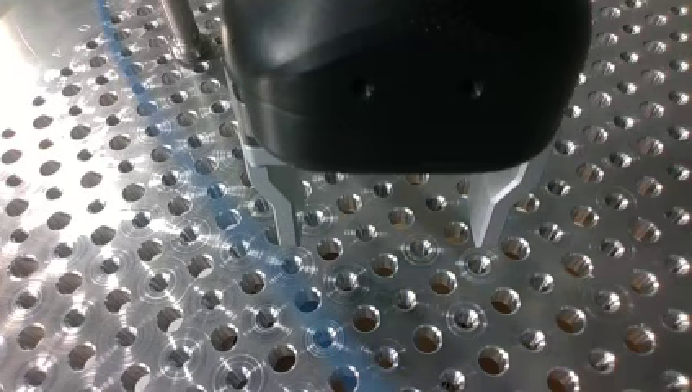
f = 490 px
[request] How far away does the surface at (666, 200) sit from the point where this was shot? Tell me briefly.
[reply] Its depth is about 178 millimeters.
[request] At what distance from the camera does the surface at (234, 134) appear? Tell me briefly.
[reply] The camera is 206 millimeters from the surface at (234, 134).
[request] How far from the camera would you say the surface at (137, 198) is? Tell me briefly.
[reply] Looks like 191 millimeters.
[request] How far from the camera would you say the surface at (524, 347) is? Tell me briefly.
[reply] 154 millimeters, roughly.
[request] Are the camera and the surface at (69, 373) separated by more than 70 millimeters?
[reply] Yep.
